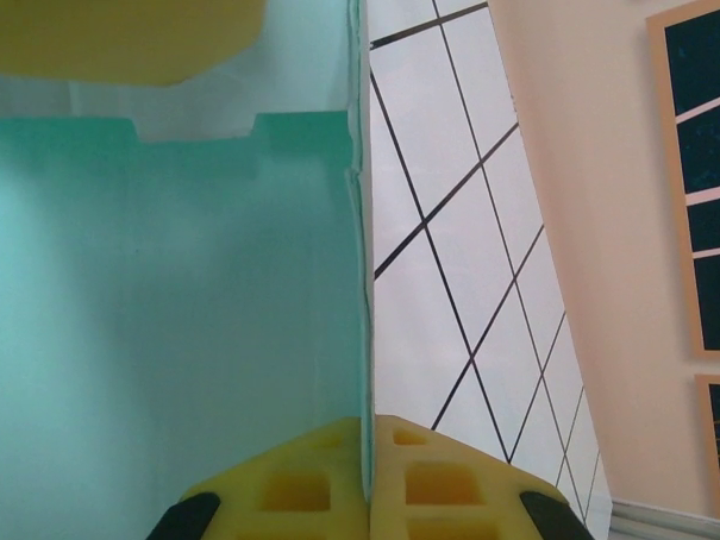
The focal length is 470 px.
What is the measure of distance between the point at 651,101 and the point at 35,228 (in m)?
0.438

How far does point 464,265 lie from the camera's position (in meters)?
0.313

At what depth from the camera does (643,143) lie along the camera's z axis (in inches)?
15.84

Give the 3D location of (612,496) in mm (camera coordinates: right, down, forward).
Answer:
(336, 302, 623)

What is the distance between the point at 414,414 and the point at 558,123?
0.312 metres

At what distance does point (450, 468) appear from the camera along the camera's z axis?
70 millimetres

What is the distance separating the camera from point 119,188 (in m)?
0.133

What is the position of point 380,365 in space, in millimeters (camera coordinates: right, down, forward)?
(10, 47, 232)

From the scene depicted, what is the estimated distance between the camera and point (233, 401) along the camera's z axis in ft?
0.477

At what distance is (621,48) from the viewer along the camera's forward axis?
376 millimetres

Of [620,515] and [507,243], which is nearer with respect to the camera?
[507,243]

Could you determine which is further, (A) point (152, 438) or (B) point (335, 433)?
(A) point (152, 438)

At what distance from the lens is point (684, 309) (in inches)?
17.94

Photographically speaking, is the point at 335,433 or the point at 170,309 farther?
the point at 170,309

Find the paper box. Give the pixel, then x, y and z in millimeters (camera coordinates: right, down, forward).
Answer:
(154, 300), at (-60, 9, 135)

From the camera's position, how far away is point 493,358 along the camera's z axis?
1.111ft

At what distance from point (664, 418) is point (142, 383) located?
0.580 metres

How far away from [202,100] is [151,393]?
0.311 feet
